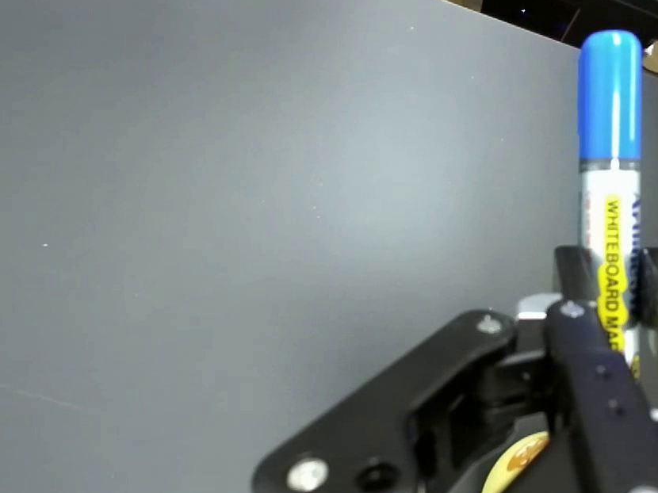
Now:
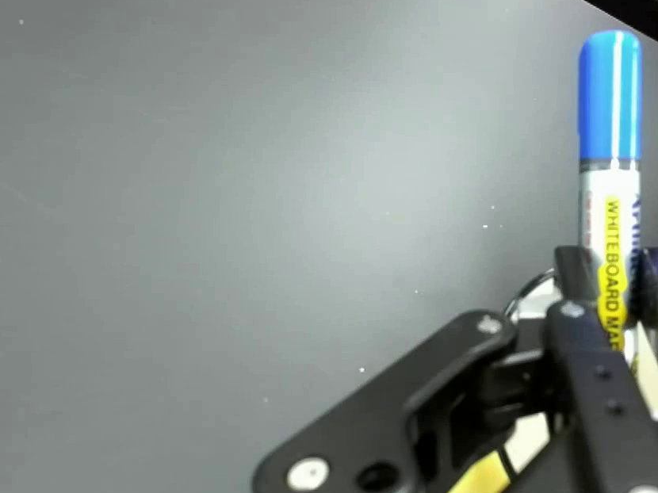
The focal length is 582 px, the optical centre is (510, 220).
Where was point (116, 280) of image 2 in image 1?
[204, 467]
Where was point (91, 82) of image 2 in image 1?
[125, 288]
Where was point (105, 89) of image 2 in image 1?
[139, 293]
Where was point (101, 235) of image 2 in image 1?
[181, 432]
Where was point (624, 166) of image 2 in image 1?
moved
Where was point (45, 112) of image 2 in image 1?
[99, 331]
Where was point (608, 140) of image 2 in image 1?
moved
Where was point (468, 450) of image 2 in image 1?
on the gripper
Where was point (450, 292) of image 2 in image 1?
hidden
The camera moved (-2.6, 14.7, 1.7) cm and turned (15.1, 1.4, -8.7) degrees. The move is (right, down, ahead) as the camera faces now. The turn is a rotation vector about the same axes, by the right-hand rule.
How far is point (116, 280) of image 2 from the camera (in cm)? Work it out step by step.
In image 1: (204, 467)
Lens distortion: small
With the camera's turn undone = (204, 467) rotated by (-15.1, -1.4, 8.7) degrees = (83, 618)
Disparity in y = 618 - 280 = 338 px
Pixels from centre = 618 - 220 = 398 px
Depth = (focal length · move down - pixels from centre · move ahead) / disparity = (582 · 14.7 - 398 · 1.7) / 338 = (8555.4 - 676.6) / 338 = 7878.8 / 338 = 23.3 cm
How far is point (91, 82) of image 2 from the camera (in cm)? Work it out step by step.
In image 1: (125, 288)
Lens distortion: small
With the camera's turn undone = (125, 288) rotated by (-15.1, -1.4, 8.7) degrees = (64, 387)
Disparity in y = 387 - 82 = 305 px
Pixels from centre = 387 - 220 = 167 px
Depth = (focal length · move down - pixels from centre · move ahead) / disparity = (582 · 14.7 - 167 · 1.7) / 305 = (8555.4 - 283.9) / 305 = 8271.5 / 305 = 27.1 cm
